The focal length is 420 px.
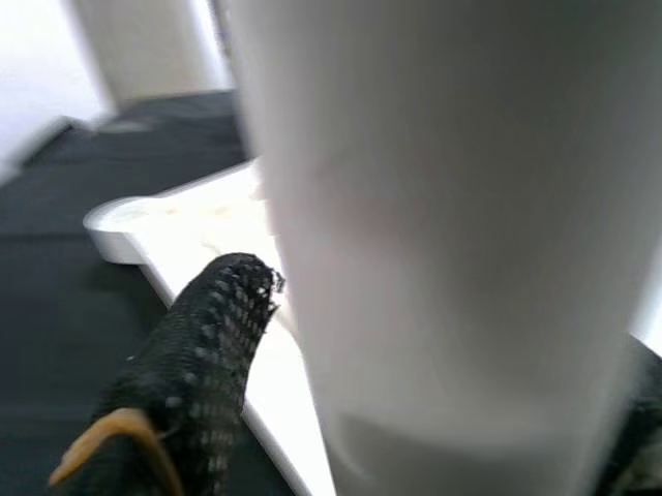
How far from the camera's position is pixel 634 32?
0.222 ft

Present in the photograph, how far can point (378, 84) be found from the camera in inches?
2.96

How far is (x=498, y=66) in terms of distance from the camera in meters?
0.07

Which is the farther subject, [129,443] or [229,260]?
[229,260]

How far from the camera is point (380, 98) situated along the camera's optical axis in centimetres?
7.6

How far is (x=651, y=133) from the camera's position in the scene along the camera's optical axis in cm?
7.7

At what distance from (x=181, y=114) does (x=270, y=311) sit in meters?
0.88

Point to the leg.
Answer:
(435,227)

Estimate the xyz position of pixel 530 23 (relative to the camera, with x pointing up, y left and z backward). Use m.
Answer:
(0.035, -0.032, -0.066)

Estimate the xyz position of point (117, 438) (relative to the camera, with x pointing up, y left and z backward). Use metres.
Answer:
(-0.028, 0.030, -0.059)

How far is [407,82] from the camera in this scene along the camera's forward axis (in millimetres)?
73

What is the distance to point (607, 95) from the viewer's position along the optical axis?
0.07 metres

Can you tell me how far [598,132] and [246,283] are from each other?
7.0cm

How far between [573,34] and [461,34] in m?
0.02

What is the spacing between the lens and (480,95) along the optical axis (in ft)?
0.23

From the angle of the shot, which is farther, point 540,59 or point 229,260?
point 229,260
